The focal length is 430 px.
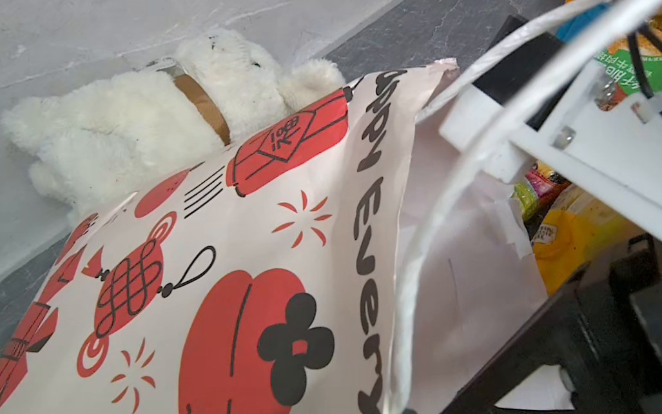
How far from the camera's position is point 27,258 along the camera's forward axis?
1.514 feet

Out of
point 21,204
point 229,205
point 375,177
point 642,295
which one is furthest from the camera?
point 21,204

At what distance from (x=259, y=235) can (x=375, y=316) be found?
0.264ft

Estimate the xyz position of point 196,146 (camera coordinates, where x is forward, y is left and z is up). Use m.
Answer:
(0.386, 0.110, 0.049)

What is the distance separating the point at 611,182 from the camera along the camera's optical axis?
0.320ft

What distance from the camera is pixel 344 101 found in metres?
0.191

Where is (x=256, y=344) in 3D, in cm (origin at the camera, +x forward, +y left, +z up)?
(14.6, 2.3, -4.1)

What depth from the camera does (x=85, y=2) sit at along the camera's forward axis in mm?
410

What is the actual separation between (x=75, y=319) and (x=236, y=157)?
0.100 meters

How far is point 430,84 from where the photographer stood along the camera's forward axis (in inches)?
6.06

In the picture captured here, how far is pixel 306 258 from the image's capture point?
0.155 m

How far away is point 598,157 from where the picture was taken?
10.5 centimetres

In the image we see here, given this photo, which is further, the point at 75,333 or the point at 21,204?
the point at 21,204

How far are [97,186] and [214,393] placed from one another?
24.3 cm

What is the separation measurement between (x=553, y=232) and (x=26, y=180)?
18.40 inches

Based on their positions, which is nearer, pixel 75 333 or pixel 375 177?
pixel 375 177

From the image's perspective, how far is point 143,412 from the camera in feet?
0.523

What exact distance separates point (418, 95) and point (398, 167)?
0.035m

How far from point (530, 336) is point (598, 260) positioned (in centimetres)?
3.2

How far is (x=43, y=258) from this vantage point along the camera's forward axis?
1.499 ft

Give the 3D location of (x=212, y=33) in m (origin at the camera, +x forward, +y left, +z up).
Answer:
(0.417, 0.106, 0.151)

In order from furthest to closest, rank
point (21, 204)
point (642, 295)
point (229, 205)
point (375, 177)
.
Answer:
point (21, 204) → point (229, 205) → point (375, 177) → point (642, 295)

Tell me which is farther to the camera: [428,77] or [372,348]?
[428,77]
